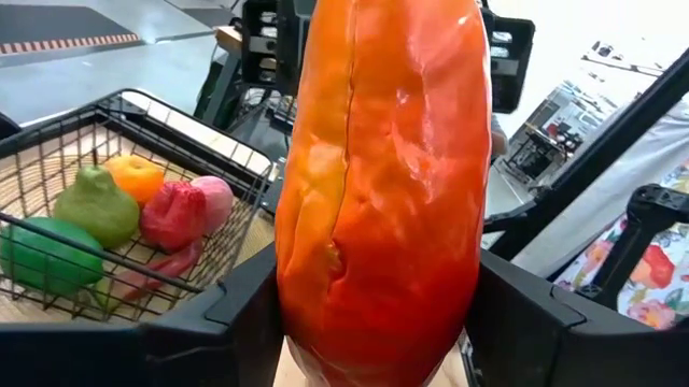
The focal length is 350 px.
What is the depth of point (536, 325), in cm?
6.6
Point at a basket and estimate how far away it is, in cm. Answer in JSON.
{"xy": [127, 124], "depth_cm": 58.3}
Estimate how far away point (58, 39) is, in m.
2.31
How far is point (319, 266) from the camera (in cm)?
7.5
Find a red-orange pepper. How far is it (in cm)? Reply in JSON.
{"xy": [379, 221], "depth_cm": 7.2}
